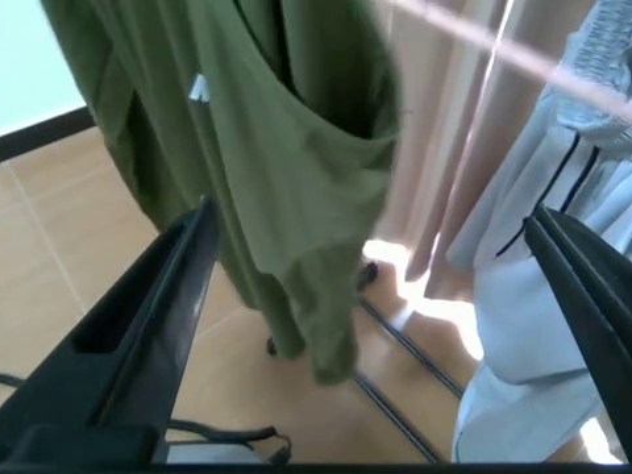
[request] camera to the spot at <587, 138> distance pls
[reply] 318 mm
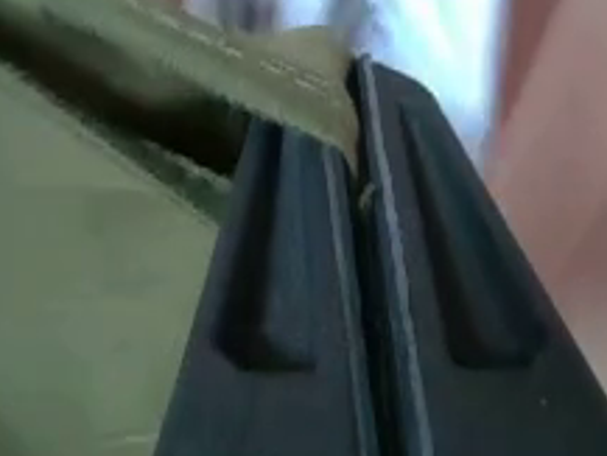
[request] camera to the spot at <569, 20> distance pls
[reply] 722 mm
